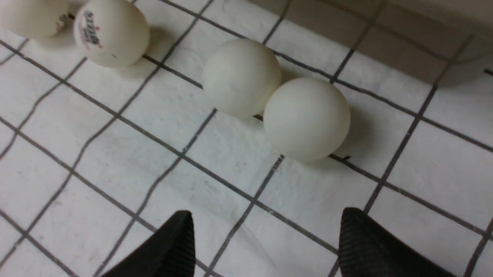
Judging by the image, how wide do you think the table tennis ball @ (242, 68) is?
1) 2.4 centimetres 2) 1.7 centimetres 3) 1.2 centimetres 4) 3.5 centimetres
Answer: 4
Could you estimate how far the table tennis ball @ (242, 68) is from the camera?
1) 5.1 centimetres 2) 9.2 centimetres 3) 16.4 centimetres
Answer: 3
